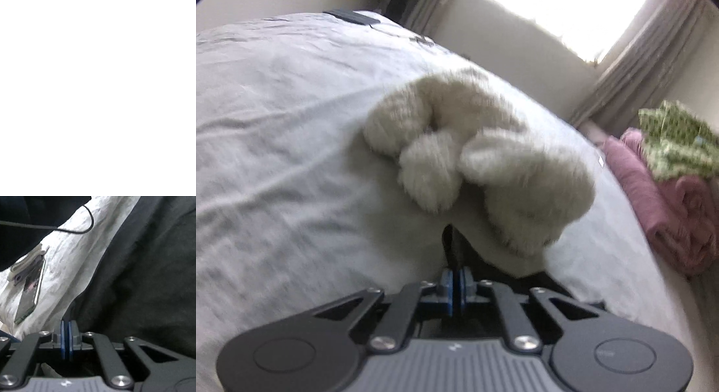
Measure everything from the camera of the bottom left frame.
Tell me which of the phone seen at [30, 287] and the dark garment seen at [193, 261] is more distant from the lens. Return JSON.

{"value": "phone"}

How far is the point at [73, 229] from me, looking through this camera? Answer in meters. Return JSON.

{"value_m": 0.471}

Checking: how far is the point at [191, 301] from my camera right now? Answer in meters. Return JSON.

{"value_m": 0.153}

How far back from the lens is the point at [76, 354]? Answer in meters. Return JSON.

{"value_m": 0.096}

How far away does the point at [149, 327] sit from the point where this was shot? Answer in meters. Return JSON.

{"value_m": 0.171}

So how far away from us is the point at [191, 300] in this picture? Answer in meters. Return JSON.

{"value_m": 0.154}

